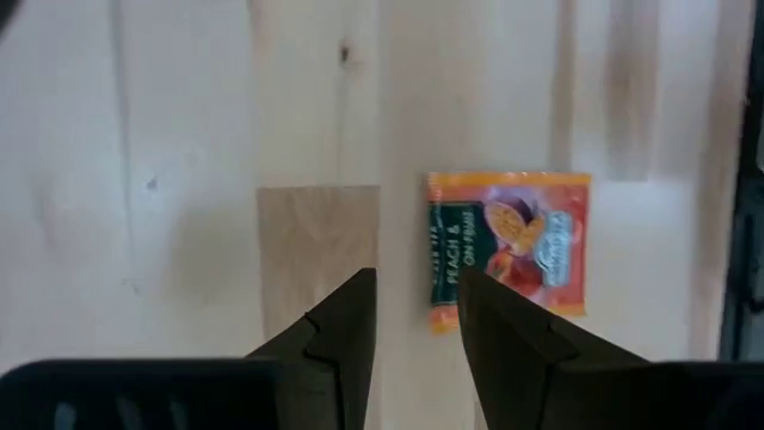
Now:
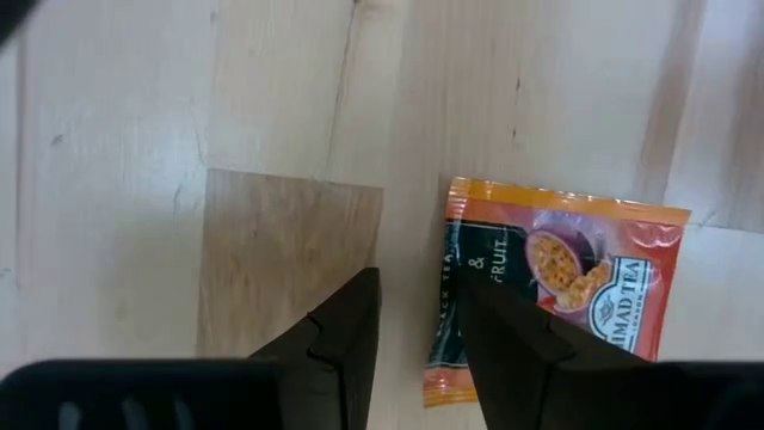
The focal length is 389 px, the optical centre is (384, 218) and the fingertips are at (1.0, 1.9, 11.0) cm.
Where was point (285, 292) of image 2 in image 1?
[319, 269]
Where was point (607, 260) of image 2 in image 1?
[541, 215]
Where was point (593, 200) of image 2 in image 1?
[527, 175]
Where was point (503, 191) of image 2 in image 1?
[465, 178]
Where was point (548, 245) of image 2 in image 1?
[500, 210]
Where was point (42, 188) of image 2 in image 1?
[145, 218]
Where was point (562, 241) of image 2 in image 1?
[509, 207]
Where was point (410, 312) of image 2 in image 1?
[412, 268]
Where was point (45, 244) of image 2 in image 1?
[151, 258]
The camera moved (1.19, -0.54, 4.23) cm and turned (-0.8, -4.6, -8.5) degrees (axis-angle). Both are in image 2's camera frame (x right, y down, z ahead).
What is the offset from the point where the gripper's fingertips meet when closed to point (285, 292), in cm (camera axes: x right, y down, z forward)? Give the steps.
Same point in image 1: (319, 269)
Lens distortion: small
With the camera's turn undone = (319, 269) rotated by (0.8, 4.6, 8.5) degrees = (344, 255)
Shift in x = 344 - 285 = 59 px
Pixels from centre = 344 - 384 = -40 px
Depth = (focal length * move right - pixels from centre * move ahead) / shift = (389 * 1.19 - (-40) * 4.23) / 59 = (462.91 - (-169.2)) / 59 = 632.11 / 59 = 10.7 cm
Right of the camera = (x - centre x) * depth / focal length = (285 - 384) * 10.7 / 389 = -2.7 cm
Down from the camera = (y - centre y) * depth / focal length = (292 - 218) * 10.7 / 389 = 2.0 cm
From the fingertips = (right, down, depth) - fingertips = (-2.7, 2.0, 10.7) - (1.0, 1.9, 11.0) = (-3.7, 0.1, -0.3) cm
If I closed now, would that point be between the fingertips? maybe
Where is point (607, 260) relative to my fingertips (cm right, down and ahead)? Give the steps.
Same point in image 1: (541, 215)
Lens distortion: small
With the camera's turn undone = (541, 215) rotated by (0.8, 4.6, 8.5) degrees = (578, 236)
Shift in x = 578 - 607 = -29 px
Pixels from centre = 578 - 384 = 194 px
Depth = (focal length * move right - pixels from centre * move ahead) / shift = (389 * 1.19 - 194 * 4.23) / (-29) = (462.91 - 820.62) / (-29) = -357.71 / (-29) = 12.3 cm
Right of the camera = (x - centre x) * depth / focal length = (607 - 384) * 12.3 / 389 = 7.1 cm
Down from the camera = (y - centre y) * depth / focal length = (260 - 218) * 12.3 / 389 = 1.3 cm
From the fingertips = (right, down, depth) - fingertips = (7.1, 1.3, 12.3) - (1.0, 1.9, 11.0) = (6.1, -0.6, 1.3) cm
If I closed now, would that point be between the fingertips? no
